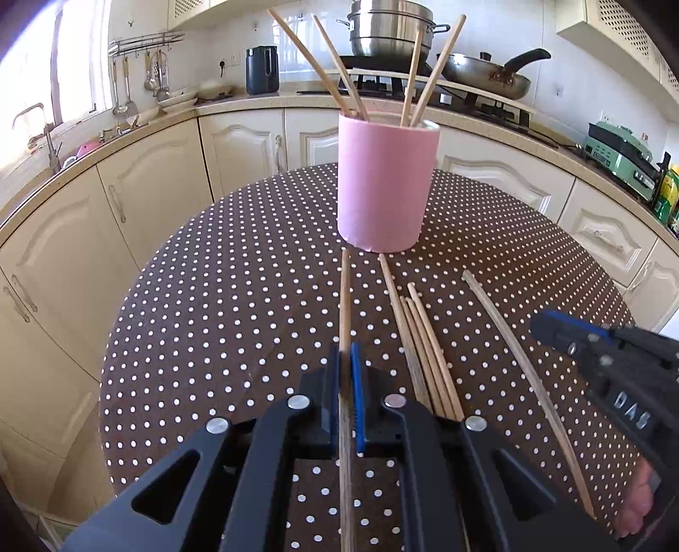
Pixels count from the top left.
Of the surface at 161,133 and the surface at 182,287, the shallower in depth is the surface at 182,287.
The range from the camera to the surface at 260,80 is 79.3 cm.
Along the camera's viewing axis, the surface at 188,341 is 15.6 cm out.
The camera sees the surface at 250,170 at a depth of 83.1 cm.
